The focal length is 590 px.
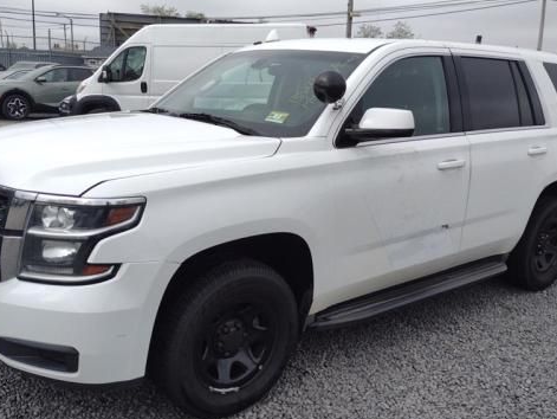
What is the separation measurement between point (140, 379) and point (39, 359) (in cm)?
41

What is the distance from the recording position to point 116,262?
2.27 meters

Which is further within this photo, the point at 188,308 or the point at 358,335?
the point at 358,335

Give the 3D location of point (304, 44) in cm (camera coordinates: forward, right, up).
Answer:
(385, 17, 107)

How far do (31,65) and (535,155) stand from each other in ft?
68.9

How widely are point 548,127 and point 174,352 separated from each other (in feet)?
11.0

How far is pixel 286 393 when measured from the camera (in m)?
3.09

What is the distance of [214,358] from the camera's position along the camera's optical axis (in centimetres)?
277

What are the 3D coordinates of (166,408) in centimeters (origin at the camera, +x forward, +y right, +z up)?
(289, -55, -98)

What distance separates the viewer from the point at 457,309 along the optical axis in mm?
4378

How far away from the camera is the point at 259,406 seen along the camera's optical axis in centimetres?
297

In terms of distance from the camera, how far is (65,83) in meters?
17.2

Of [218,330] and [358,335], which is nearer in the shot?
[218,330]

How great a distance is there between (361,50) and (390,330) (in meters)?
1.80

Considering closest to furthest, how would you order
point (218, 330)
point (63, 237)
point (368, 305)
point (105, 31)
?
point (63, 237) < point (218, 330) < point (368, 305) < point (105, 31)

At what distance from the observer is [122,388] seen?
242cm

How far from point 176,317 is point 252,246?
555 millimetres

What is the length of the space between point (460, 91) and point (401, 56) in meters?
0.60

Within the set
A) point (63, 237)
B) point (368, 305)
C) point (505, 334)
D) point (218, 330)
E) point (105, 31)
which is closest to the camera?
point (63, 237)

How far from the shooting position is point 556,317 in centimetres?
430

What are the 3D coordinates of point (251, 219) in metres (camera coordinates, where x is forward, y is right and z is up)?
(2.65, -0.12, -0.04)

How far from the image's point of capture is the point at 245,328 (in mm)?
2856

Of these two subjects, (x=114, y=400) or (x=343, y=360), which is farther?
(x=343, y=360)
